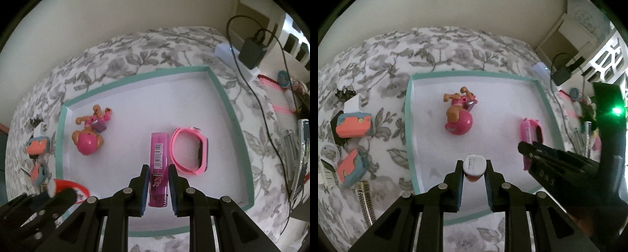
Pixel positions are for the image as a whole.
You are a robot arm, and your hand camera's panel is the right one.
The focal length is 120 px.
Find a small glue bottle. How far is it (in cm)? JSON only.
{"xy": [474, 168], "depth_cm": 9.9}
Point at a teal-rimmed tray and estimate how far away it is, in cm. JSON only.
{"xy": [407, 108], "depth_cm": 15.1}
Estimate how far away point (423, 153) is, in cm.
16.3
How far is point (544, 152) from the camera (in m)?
0.125
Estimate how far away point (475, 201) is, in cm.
16.2
